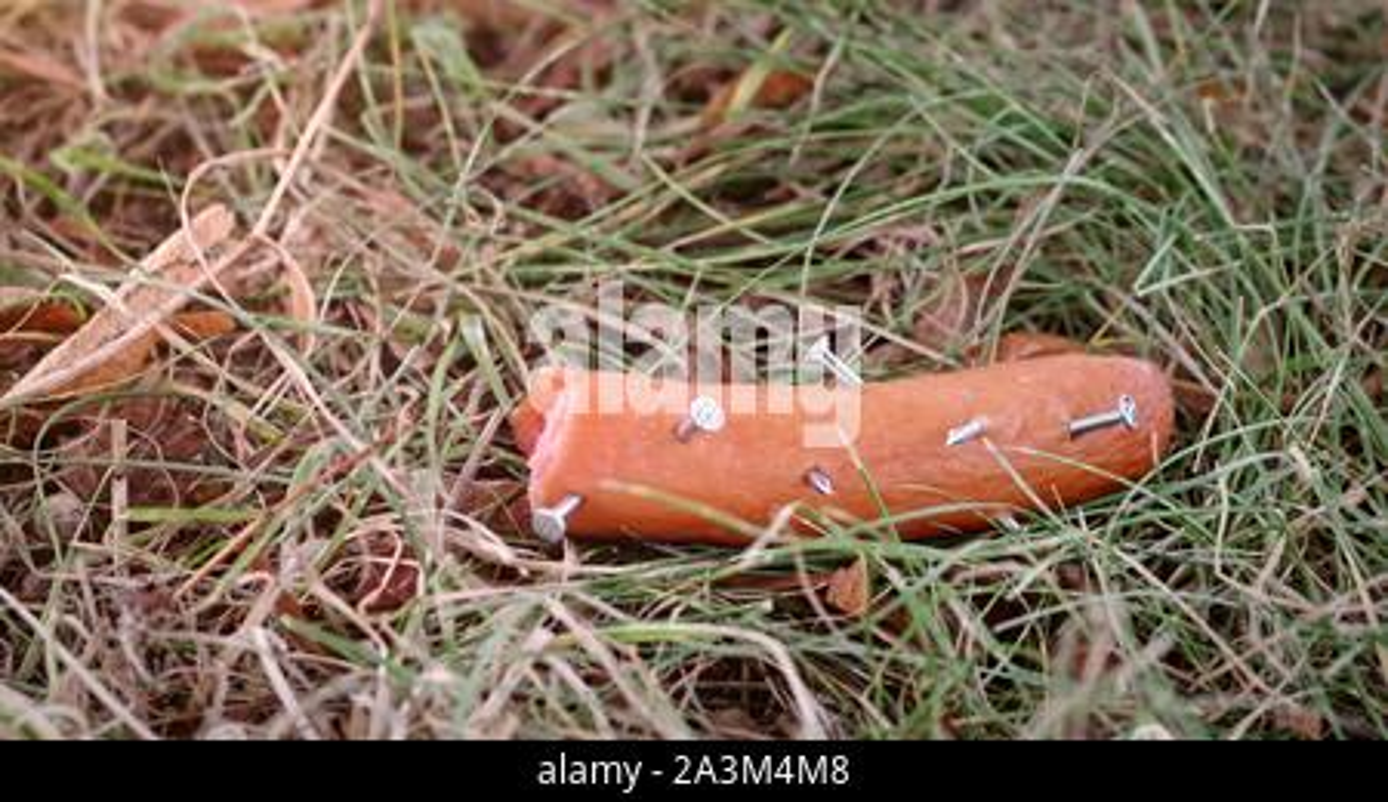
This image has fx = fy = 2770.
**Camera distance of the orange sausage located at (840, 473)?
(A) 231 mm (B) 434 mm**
B

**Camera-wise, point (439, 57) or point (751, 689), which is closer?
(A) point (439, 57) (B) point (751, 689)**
B

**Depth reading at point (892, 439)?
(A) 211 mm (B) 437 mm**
B

